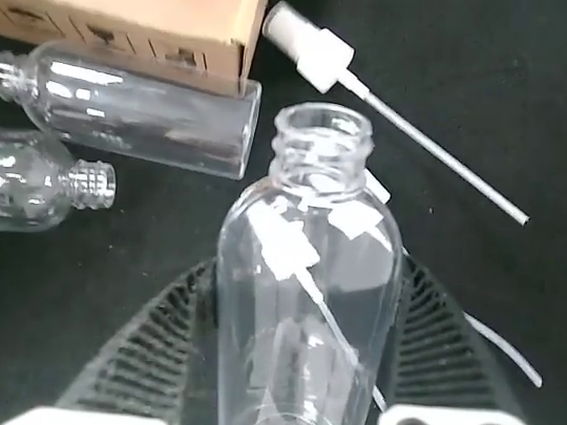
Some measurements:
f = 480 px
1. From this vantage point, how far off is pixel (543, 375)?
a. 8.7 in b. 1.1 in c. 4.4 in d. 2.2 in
a
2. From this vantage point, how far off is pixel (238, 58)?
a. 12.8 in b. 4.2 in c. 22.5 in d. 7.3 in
d
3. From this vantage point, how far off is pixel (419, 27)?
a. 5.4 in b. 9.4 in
b
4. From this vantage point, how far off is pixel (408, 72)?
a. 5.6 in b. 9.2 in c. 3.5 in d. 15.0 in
b
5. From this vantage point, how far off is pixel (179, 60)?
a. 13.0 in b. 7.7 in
b
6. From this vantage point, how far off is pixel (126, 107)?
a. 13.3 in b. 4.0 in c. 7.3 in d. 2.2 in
c
